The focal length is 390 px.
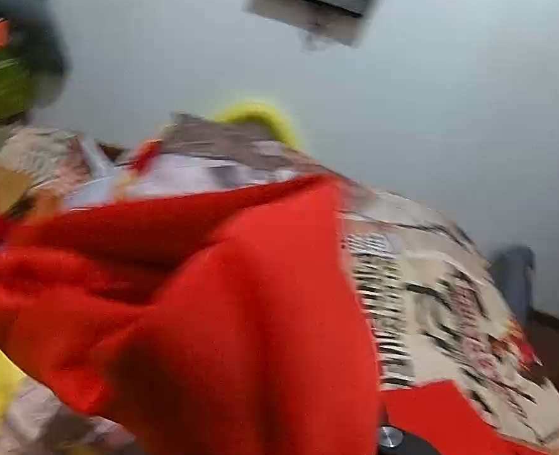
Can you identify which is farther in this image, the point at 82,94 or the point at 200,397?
the point at 82,94

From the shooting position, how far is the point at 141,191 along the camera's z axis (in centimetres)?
50.7

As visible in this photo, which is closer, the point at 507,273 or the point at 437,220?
the point at 437,220

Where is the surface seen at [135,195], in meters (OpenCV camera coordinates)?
(-0.198, -0.046, 0.502)

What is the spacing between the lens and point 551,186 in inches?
54.86

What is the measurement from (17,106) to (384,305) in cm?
156.8

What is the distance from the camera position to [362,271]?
1.894 ft

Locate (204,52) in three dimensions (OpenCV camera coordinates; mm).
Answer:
(-284, -647, 1312)

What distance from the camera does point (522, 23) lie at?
3.655 feet

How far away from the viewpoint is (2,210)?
55.5 centimetres

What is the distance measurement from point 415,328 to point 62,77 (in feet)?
5.300

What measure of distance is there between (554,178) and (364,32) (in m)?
1.022

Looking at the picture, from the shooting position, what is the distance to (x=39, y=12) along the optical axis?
1.058 metres

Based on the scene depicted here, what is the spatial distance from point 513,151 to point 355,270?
47.28 inches

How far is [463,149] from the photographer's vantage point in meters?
1.380

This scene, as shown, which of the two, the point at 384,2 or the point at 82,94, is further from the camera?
the point at 82,94

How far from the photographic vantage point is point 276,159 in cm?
68.8

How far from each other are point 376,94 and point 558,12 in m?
0.866

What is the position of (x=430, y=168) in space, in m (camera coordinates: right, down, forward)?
(0.591, -0.242, 1.434)

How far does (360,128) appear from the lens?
1.396m

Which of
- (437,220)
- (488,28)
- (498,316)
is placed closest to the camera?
(498,316)

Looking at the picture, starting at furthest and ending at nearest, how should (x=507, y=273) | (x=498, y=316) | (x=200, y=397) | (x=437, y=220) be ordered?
(x=507, y=273) > (x=437, y=220) > (x=498, y=316) > (x=200, y=397)

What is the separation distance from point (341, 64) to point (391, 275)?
0.980 meters
